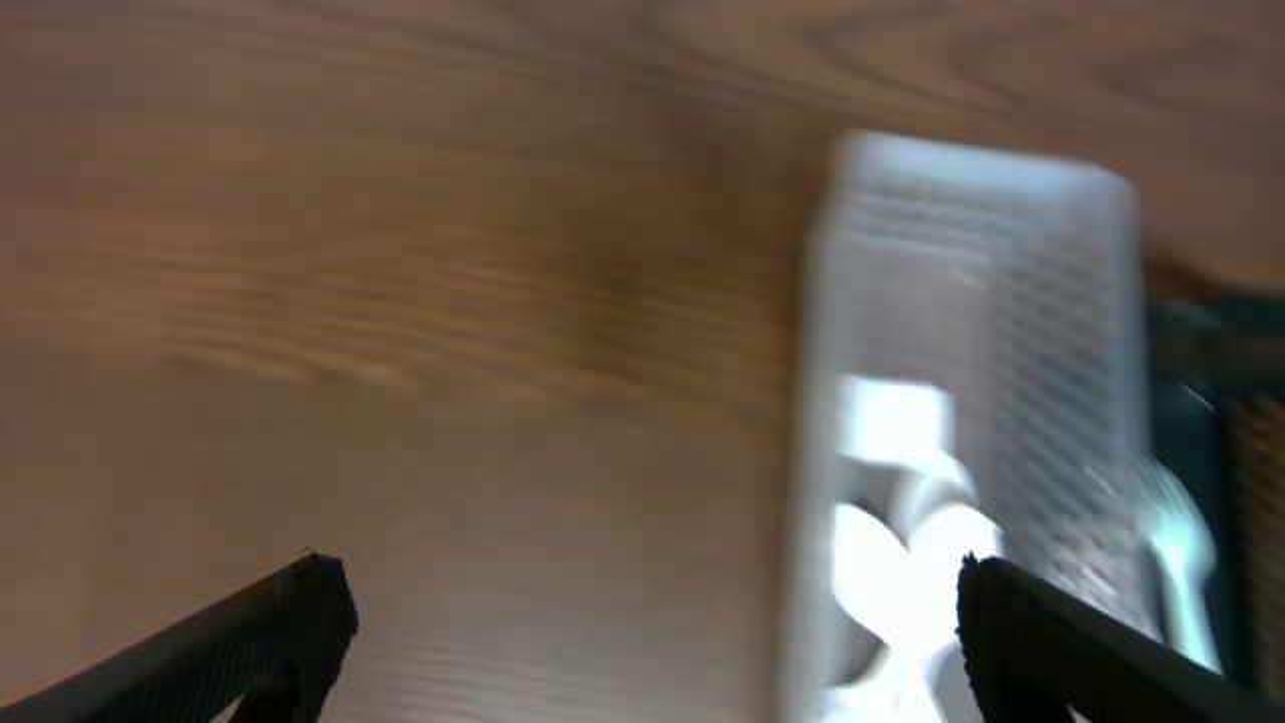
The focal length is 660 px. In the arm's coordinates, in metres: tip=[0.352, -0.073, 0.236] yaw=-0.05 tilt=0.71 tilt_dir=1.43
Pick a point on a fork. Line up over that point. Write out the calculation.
Fork: at (1179, 539)
Where the gripper would land: (604, 547)
Error right in the picture: about 0.301 m
Error up in the picture: about 0.006 m
Picture right, in the arm's axes = (cos(yaw), sin(yaw)) = (cos(-0.05), sin(-0.05)) = (0.999, -0.050)
Picture up, in the arm's axes = (-sin(yaw), cos(yaw)) = (0.050, 0.999)
Move = error right * picture right + error up * picture up = 0.301 * (0.999, -0.050) + 0.006 * (0.050, 0.999) = (0.301, -0.009) m
New position = tip + move = (0.352, -0.073) + (0.301, -0.009) = (0.653, -0.082) m
Distance to move = sqrt(0.301^2 + (-0.009)^2) = 0.301 m
Lined up before the move (within 0.02 m)? 0.301 >= 0.02, so no
